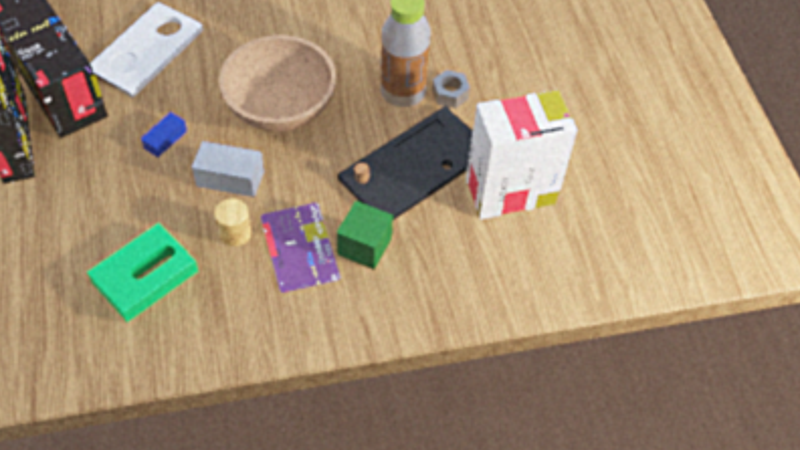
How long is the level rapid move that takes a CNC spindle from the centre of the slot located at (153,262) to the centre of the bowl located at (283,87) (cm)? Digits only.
21.5

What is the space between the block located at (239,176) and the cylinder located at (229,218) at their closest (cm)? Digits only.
2.8

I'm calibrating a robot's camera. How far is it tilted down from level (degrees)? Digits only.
56

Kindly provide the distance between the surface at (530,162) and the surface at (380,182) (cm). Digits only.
14.3

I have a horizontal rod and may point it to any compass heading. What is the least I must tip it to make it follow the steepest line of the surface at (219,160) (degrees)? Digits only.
1

